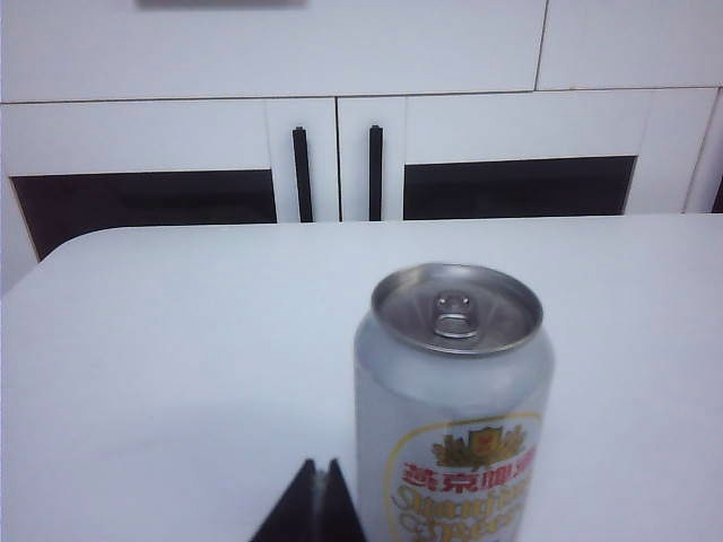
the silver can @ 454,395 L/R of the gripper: Right.
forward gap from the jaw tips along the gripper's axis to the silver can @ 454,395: 2.0 in.
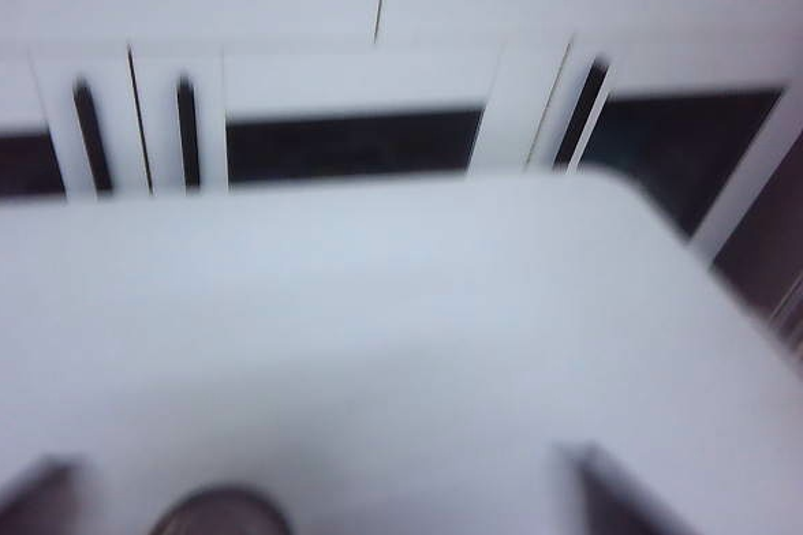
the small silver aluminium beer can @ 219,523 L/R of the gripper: Left.
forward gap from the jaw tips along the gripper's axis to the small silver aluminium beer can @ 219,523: 3.1 in.
